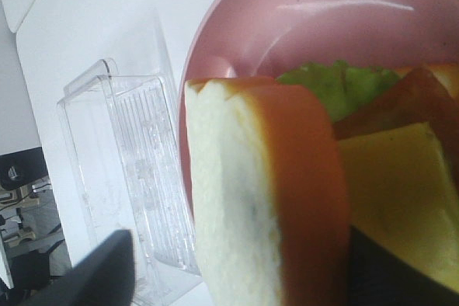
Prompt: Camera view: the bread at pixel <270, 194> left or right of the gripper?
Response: right

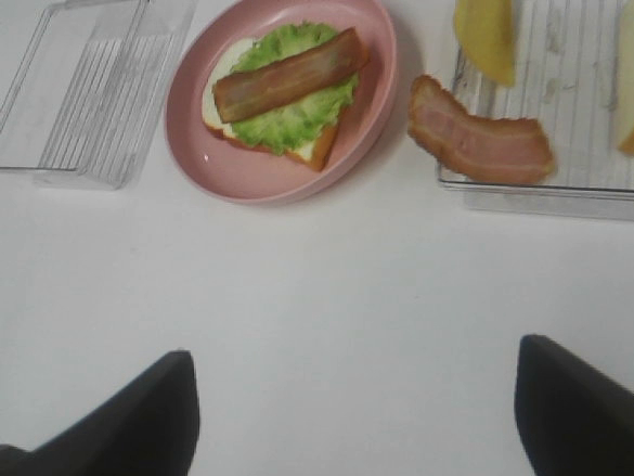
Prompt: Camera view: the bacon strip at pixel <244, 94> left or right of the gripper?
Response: left

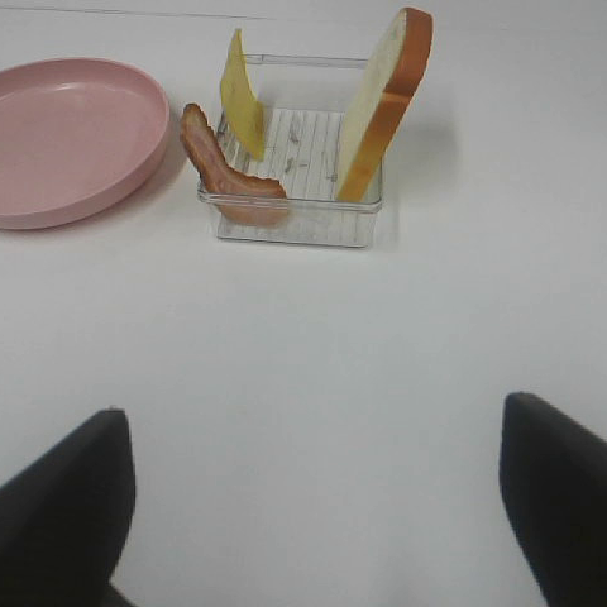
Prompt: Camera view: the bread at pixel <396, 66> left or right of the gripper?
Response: right

